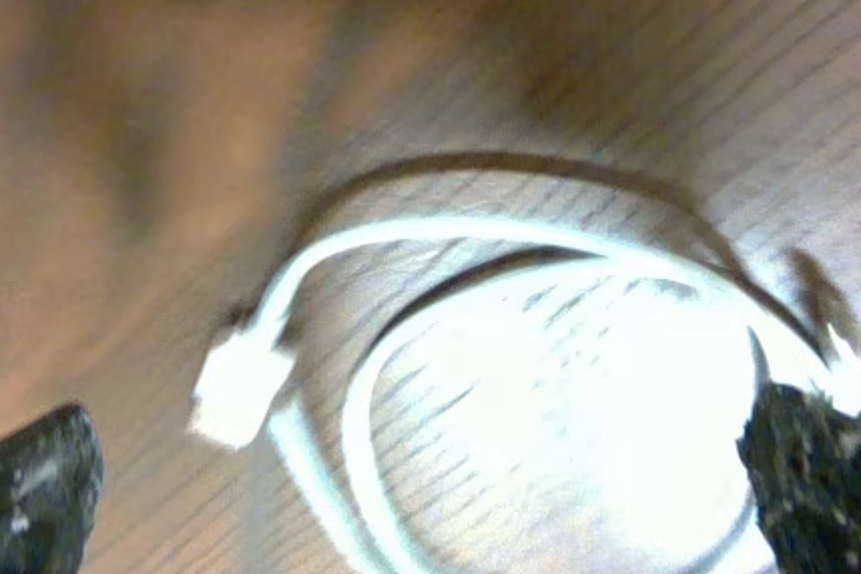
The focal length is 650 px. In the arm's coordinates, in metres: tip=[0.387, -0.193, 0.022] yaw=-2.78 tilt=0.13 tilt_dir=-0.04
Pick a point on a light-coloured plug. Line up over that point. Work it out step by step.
Light-coloured plug: pixel (245, 364)
Going straight down, the gripper lands at: (423, 348)
Gap right in the picture: about -0.035 m
Gap up in the picture: about -0.008 m
Picture right, in the arm's axes = (cos(yaw), sin(yaw)) = (cos(-2.78), sin(-2.78)) = (-0.935, -0.354)
Picture up, in the arm's axes = (-sin(yaw), cos(yaw)) = (0.354, -0.935)
Move = gap right * picture right + gap up * picture up = -0.035 * (-0.935, -0.354) + (-0.008) * (0.354, -0.935) = (0.030, 0.020) m
Target = tip + move = (0.387, -0.193) + (0.030, 0.020) = (0.417, -0.173) m
Distance to move = sqrt(0.030^2 + 0.020^2) = 0.036 m
Already lined up (within 0.02 m)? 0.036 >= 0.02, so no
